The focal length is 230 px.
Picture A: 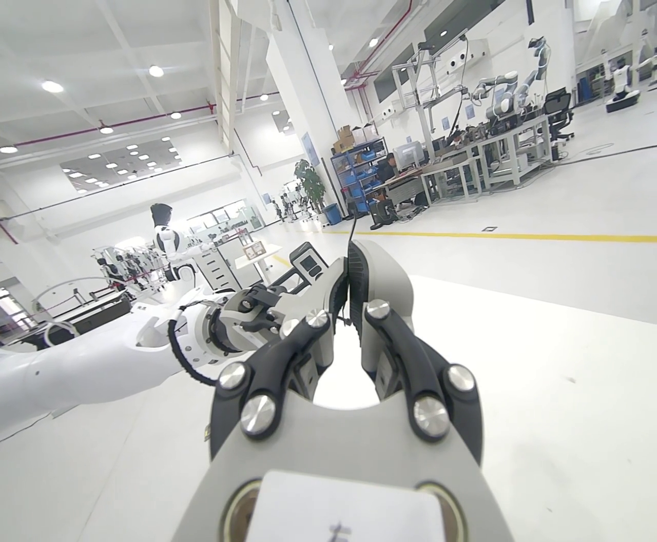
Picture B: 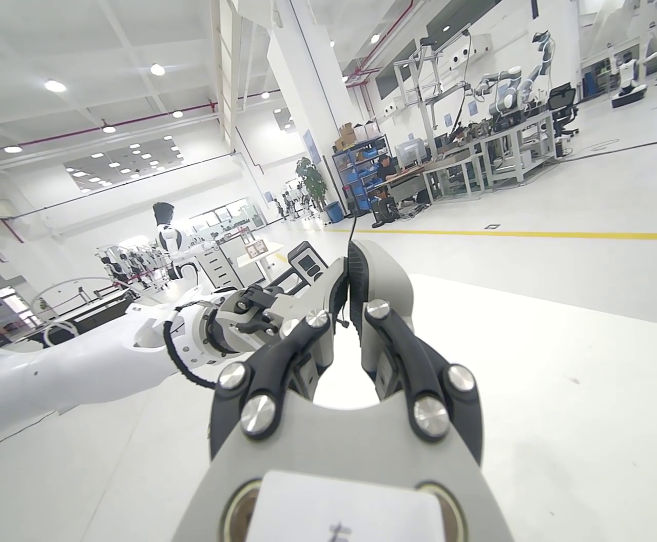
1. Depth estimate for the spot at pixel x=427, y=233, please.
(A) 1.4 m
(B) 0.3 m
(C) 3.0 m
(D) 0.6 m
C
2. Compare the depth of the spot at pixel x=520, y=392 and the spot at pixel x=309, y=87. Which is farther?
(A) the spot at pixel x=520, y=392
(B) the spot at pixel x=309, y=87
B
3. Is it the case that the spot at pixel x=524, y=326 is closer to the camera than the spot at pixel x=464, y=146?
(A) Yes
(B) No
A
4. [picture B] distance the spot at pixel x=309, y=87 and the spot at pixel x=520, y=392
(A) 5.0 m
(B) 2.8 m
A
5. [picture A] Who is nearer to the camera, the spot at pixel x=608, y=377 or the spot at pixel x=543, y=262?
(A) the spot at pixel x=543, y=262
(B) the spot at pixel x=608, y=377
B
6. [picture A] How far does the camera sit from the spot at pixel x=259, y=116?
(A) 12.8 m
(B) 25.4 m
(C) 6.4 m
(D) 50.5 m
C
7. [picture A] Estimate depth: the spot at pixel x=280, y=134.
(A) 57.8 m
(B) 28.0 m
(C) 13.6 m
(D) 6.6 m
D
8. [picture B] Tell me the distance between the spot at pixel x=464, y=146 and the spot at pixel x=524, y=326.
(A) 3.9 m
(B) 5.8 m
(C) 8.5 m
A
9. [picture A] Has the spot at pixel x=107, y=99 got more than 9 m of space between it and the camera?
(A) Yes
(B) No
B
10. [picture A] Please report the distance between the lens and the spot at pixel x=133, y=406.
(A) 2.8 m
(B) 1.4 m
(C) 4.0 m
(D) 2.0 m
D
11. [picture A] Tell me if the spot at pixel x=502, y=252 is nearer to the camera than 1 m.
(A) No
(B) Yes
A
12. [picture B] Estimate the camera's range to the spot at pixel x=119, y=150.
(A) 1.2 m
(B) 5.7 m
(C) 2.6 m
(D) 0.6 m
B
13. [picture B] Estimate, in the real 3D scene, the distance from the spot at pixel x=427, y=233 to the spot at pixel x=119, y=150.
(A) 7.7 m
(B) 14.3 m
A
